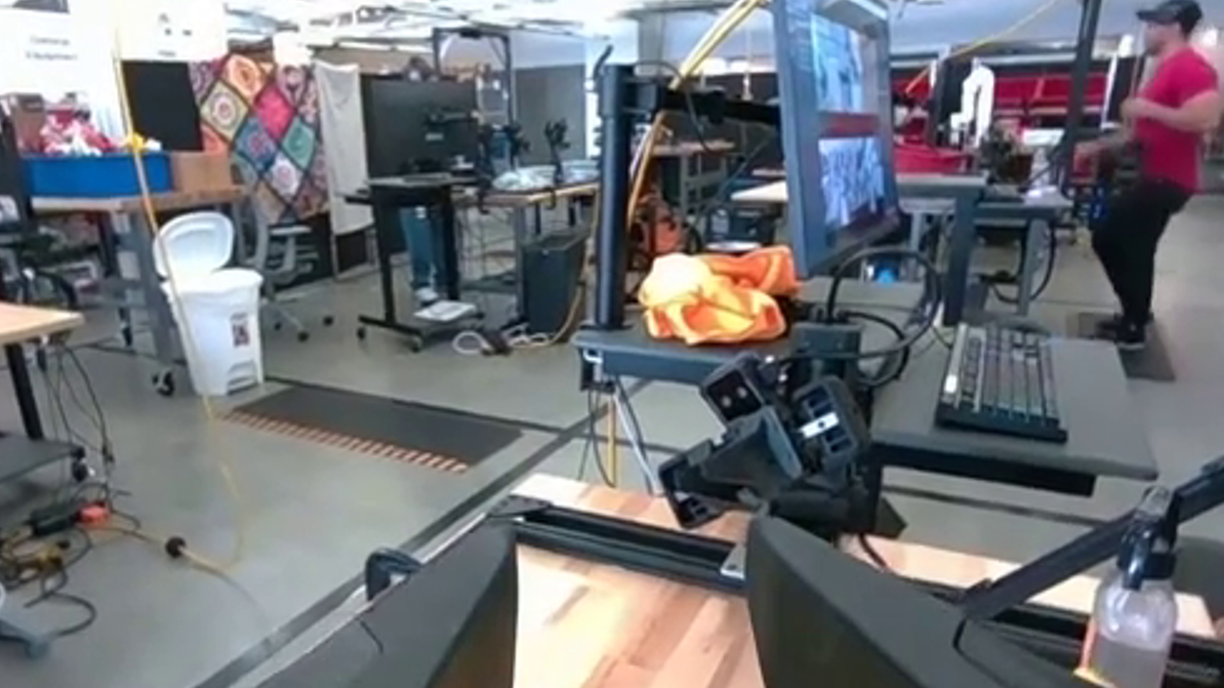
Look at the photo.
the orange towel at <707, 293> longest dimension: 0.24 meters
the orange towel at <707, 293> depth from viewpoint: 1.21 meters
